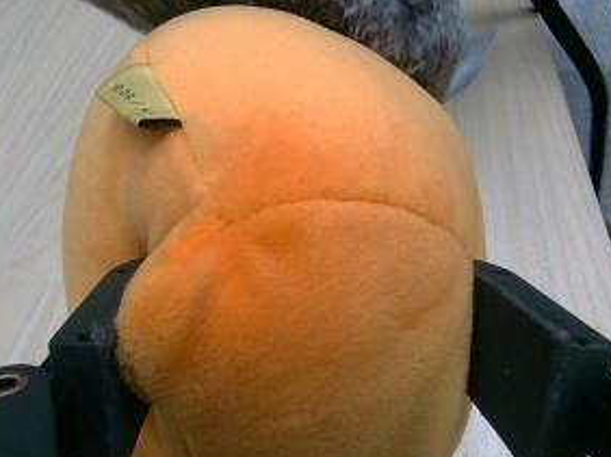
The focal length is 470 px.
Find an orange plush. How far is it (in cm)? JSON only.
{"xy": [293, 209], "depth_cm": 7.1}
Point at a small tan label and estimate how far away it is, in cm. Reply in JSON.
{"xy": [131, 92], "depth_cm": 8.2}
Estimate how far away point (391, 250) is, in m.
0.07
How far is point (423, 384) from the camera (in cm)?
7.6
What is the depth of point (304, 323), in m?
0.07
